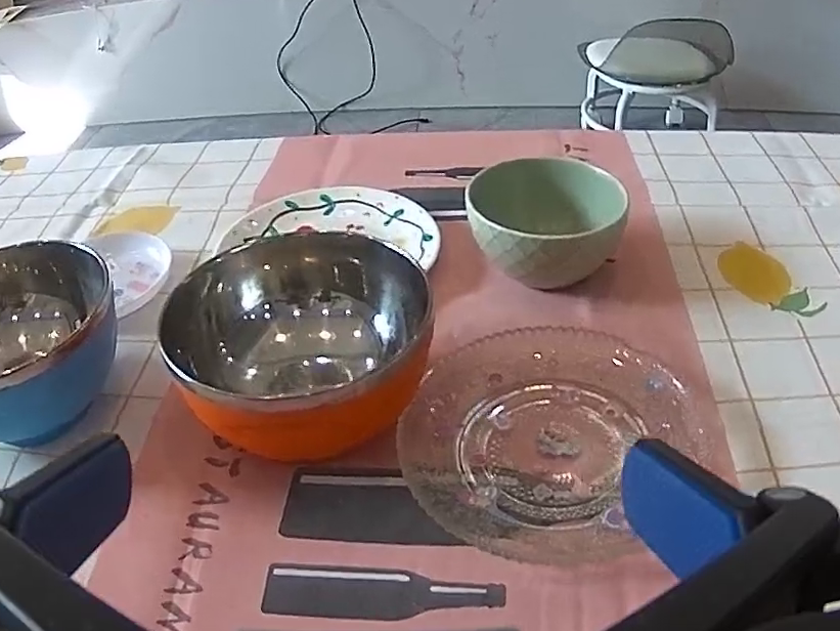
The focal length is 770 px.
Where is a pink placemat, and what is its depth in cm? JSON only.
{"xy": [195, 552], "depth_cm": 30.9}
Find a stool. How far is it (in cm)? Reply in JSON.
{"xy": [667, 57], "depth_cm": 122.5}
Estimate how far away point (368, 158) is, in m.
0.60
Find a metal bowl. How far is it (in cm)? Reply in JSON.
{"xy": [8, 344], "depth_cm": 37.8}
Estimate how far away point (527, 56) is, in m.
1.53
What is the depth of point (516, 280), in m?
0.43
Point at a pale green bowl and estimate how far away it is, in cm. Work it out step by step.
Location: (547, 201)
Opposite edges: (470, 223), (625, 223)
Span in the image = 625 - 470 = 155 px
Real span: about 8.6 cm
Depth = focal length * real span / span in the image = 770 * 8.6 / 155 = 42.7 cm
